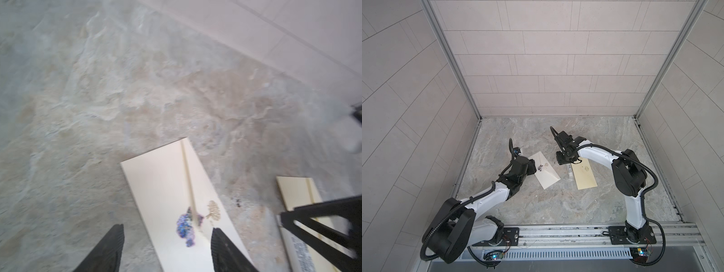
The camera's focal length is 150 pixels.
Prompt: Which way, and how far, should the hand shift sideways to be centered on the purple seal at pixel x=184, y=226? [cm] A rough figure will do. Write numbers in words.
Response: right by two centimetres

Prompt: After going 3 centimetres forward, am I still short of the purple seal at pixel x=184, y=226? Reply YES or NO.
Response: YES

